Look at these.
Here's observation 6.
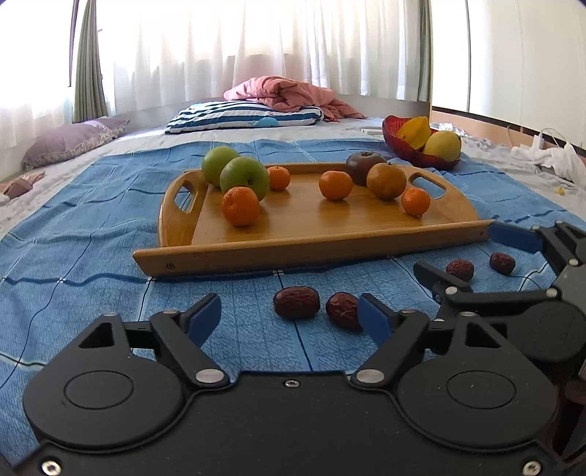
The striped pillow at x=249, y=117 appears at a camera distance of 1109 mm.
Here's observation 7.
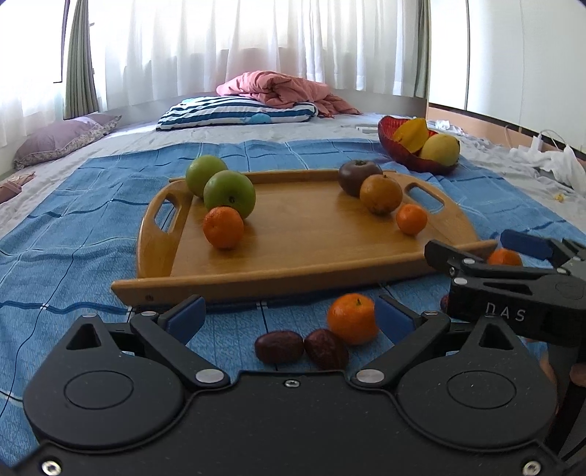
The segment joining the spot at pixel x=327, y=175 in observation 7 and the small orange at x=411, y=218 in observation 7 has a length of 187 mm.
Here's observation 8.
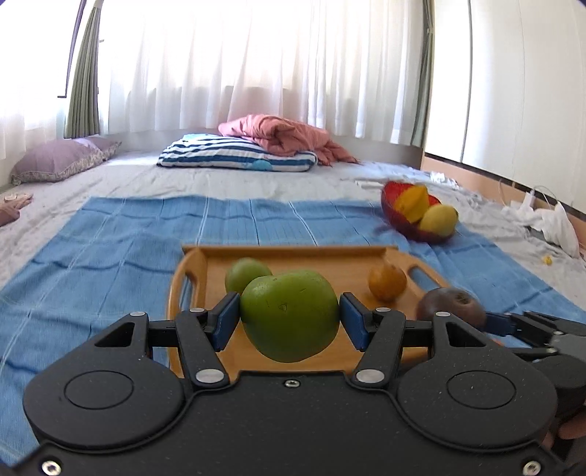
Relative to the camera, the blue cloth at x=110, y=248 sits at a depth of 398 mm.
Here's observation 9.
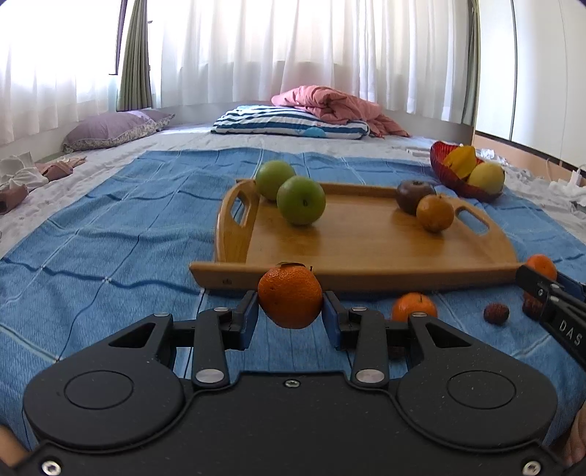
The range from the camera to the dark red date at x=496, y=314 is 189 mm.
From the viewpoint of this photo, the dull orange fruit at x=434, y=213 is 325 mm away.
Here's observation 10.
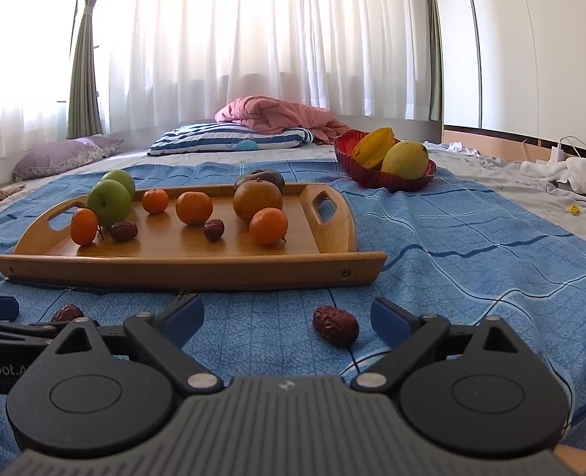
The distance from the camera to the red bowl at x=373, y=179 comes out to 505 mm.
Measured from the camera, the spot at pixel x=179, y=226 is 313 mm away.
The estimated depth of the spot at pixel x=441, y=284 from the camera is 202 mm.
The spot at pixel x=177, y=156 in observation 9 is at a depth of 640 mm.
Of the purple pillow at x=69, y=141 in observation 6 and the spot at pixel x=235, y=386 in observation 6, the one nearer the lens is the spot at pixel x=235, y=386 in observation 6.
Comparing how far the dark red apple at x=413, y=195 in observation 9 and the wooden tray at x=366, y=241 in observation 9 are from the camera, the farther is the dark red apple.
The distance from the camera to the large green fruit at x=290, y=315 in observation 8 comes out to 126 mm.
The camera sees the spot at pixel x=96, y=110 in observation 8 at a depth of 1227 mm.
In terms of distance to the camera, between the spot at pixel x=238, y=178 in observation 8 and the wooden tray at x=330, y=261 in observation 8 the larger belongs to the spot at pixel x=238, y=178 in observation 8.
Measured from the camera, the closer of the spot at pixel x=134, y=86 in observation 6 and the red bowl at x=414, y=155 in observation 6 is the red bowl at x=414, y=155 in observation 6.
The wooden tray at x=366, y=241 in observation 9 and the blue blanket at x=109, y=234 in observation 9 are 323 mm apart.
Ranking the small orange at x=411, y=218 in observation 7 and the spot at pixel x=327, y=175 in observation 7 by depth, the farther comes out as the spot at pixel x=327, y=175 in observation 7.
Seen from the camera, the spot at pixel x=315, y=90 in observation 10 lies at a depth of 1590 mm.
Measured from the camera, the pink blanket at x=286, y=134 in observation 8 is 1167 mm away.
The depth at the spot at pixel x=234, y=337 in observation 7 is 179 mm.
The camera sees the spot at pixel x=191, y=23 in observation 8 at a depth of 1236 mm.
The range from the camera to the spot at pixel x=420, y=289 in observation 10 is 189 mm.
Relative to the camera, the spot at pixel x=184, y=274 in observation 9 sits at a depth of 246 mm.
